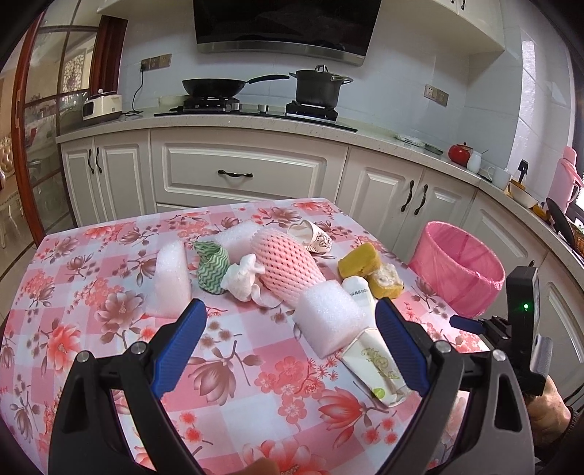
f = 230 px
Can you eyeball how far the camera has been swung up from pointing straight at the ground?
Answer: 57 deg
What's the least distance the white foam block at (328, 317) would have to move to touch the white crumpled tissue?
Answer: 4 cm
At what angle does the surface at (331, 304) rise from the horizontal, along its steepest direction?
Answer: 5 deg
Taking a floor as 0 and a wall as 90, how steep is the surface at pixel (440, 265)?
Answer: 88 deg
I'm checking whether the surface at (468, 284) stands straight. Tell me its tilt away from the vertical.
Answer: 1 deg
